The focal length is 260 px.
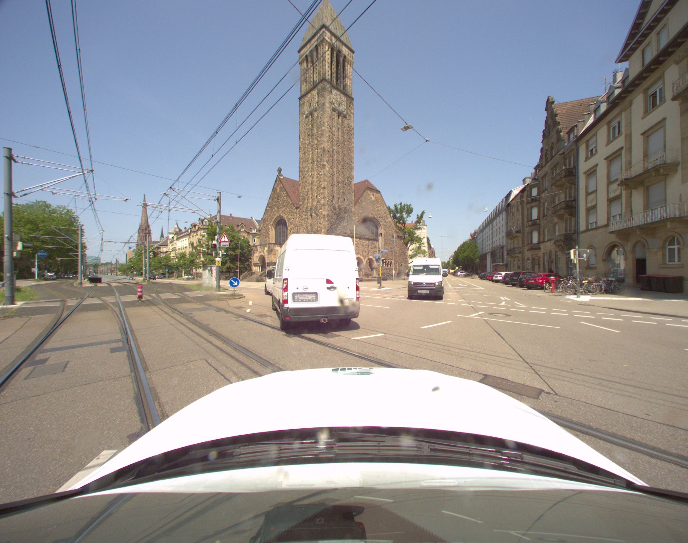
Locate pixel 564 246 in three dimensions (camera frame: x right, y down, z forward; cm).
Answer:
(2563, -277, 3066)

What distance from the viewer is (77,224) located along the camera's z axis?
74142mm

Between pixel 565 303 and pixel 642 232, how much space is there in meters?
11.4

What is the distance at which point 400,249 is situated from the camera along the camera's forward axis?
61846 mm

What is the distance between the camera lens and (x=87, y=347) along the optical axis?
5.35 m

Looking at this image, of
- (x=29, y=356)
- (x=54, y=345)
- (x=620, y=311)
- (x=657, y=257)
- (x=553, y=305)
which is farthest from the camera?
(x=657, y=257)

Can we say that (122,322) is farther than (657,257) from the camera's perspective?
No

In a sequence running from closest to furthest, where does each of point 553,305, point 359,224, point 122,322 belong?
point 122,322 < point 553,305 < point 359,224

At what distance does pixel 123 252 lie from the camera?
46.5m

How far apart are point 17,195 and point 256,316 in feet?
45.7

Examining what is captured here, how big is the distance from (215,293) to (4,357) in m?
14.6

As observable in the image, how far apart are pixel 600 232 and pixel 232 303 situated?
3170cm

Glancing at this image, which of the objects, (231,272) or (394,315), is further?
(231,272)

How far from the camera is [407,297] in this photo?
16.2m

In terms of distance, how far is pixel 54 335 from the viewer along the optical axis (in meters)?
6.77

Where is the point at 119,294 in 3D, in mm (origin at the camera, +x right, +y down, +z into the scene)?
(-17374, 1846, 19457)

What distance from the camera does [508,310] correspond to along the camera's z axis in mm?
10458

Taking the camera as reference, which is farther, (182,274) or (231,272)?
(182,274)

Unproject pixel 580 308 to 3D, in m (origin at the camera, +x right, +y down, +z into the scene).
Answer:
(10.24, 1.69, 11.39)

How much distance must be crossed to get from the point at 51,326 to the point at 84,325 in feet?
3.36

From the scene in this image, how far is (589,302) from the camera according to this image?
13.8 m

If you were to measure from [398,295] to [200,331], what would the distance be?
1280 cm

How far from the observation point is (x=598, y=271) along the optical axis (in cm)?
2435
